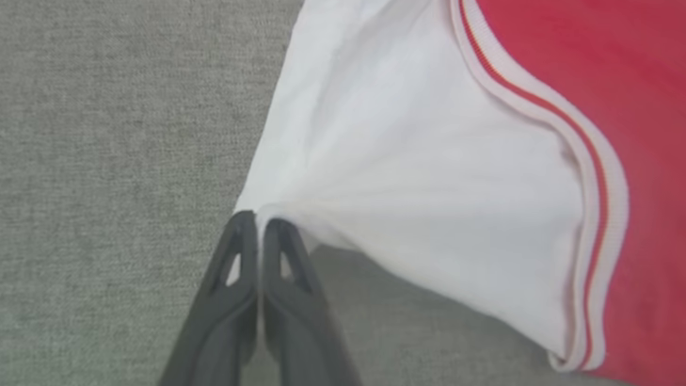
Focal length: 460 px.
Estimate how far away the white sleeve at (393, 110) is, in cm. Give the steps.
Actual size: about 10.7 cm
Edges: (284, 60), (583, 199)
Size in the image = sqrt((583 - 284)^2 + (199 - 60)^2) = 330 px
Depth = focal length * actual size / size in the image = 460 * 10.7 / 330 = 14.9 cm
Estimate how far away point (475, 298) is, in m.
0.14
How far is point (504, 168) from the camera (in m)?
0.15
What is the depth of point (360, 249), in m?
0.14
